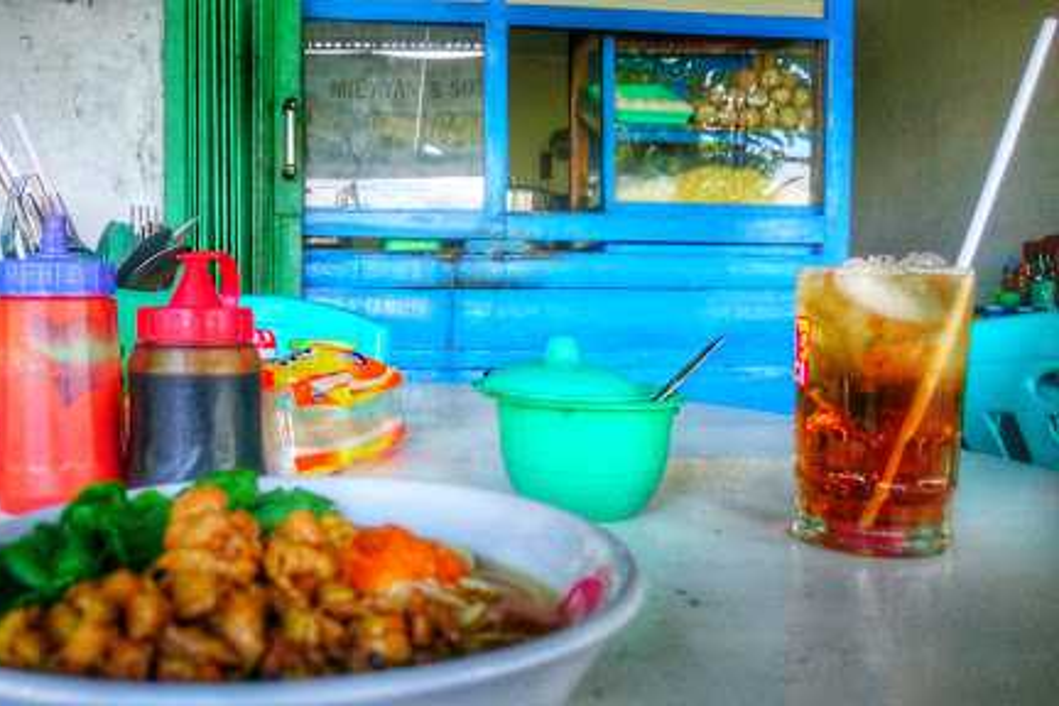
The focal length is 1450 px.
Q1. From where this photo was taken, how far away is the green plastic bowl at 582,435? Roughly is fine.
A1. Around 31 in.

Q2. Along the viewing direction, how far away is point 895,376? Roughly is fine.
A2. That's 30 in.

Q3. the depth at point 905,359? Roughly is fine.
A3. That's 30 in.

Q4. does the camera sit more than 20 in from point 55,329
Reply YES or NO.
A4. YES

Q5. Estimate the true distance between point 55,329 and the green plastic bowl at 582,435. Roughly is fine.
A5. Just about 12 in.

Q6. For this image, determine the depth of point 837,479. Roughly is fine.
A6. About 30 in from the camera.

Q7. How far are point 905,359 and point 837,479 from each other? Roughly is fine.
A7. I get 3 in.

